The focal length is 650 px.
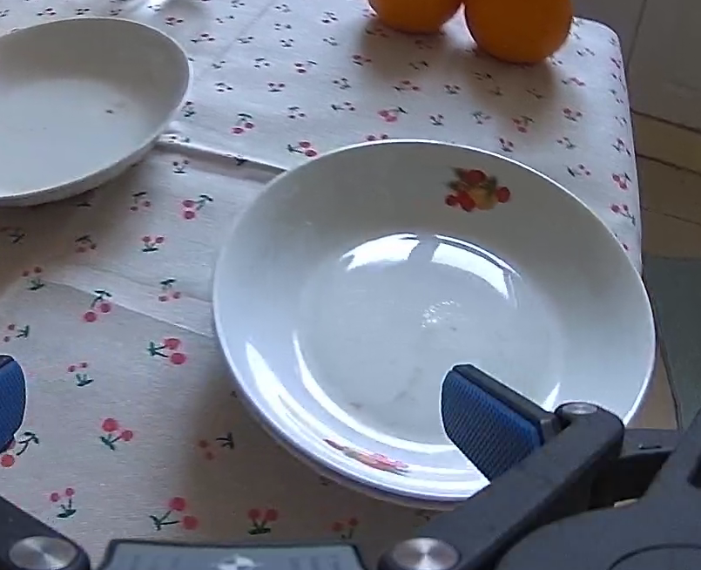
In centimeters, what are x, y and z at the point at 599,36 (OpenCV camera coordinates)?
(21.8, -20.1, 49.2)

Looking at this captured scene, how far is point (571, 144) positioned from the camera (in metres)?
0.390

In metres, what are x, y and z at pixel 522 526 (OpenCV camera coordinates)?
(0.021, 0.028, 0.070)

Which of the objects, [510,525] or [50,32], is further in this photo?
[50,32]

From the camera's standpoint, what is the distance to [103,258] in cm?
29.8

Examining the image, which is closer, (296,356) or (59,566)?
(59,566)

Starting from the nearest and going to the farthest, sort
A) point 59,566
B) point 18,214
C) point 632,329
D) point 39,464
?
point 59,566 < point 39,464 < point 632,329 < point 18,214

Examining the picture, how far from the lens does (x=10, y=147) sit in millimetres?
345

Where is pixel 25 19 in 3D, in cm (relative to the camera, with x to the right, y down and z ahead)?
(-26.1, -21.6, 45.0)

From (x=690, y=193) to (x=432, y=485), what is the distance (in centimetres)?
125.0

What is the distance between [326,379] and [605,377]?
0.371ft

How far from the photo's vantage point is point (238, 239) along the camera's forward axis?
261 mm

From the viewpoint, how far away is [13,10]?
1.519ft

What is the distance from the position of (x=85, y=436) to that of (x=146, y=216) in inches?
4.99

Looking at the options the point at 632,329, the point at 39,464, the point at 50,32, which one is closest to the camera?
the point at 39,464

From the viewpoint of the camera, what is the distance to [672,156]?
4.128ft

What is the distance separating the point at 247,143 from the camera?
14.27 inches

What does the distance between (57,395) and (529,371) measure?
0.654 ft

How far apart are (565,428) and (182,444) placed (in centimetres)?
18.0

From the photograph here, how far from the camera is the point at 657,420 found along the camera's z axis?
0.887 meters

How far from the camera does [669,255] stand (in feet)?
3.613

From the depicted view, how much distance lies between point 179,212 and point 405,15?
0.235 m

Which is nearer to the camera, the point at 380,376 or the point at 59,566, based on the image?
the point at 59,566
